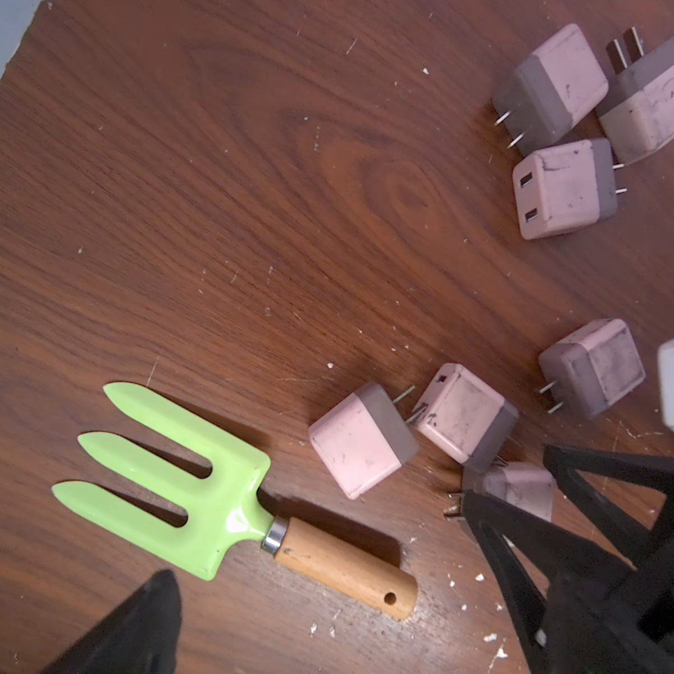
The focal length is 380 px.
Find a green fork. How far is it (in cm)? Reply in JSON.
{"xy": [230, 518], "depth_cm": 19.3}
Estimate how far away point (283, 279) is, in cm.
20.5
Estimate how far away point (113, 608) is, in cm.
19.6
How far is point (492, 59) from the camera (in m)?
0.22
